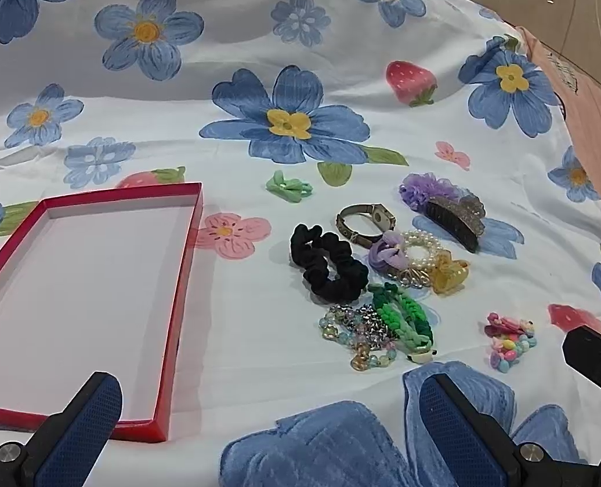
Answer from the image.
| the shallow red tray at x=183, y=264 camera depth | 10.9 in |
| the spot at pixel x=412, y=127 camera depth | 25.9 in |
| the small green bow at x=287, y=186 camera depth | 16.7 in |
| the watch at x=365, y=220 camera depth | 16.2 in |
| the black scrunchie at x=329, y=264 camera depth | 12.8 in |
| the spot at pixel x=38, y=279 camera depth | 11.1 in |
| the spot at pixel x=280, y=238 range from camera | 14.3 in |
